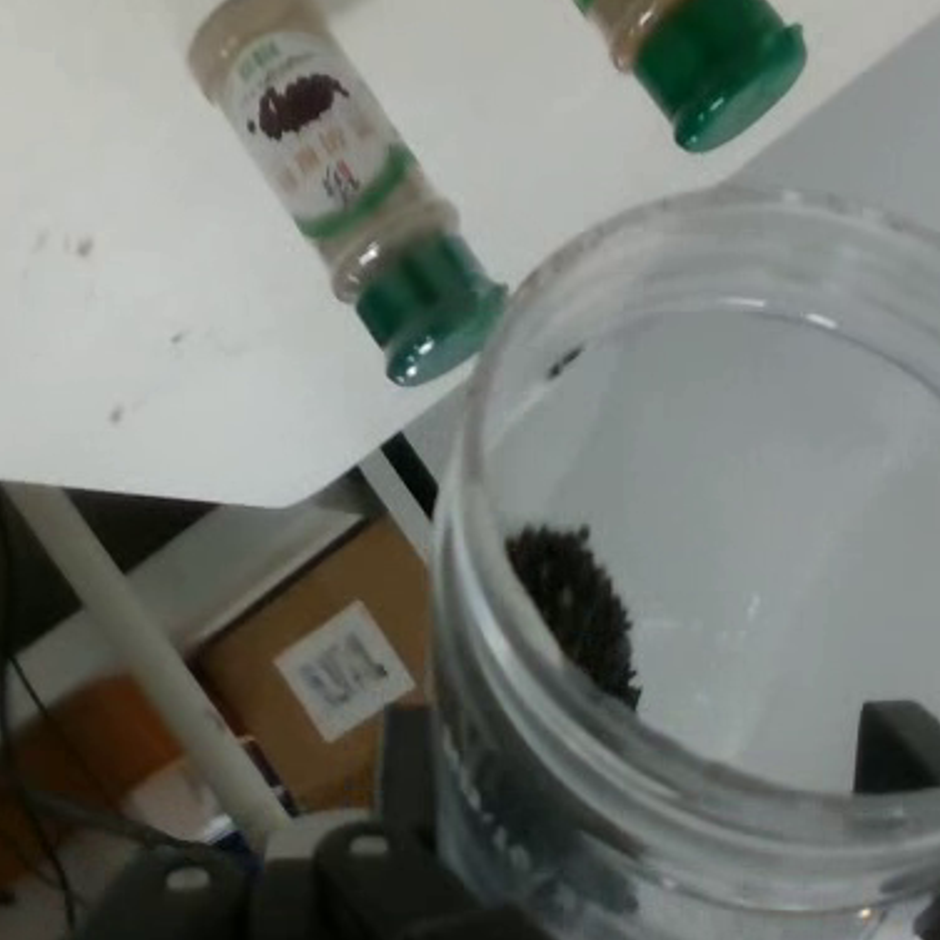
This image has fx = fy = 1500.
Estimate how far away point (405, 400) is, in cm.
77.8
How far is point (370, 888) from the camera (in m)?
0.135
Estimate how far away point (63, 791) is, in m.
1.259
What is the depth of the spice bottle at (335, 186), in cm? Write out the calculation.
Physical size ~ 3.2 cm
Opposite edges: (293, 214), (401, 144)
Apparent size = sqrt((401 - 293)**2 + (214 - 144)**2) = 129 px
Depth = focal length * physical size / apparent size = 1500 * 3.2 / 129 = 37.2 cm
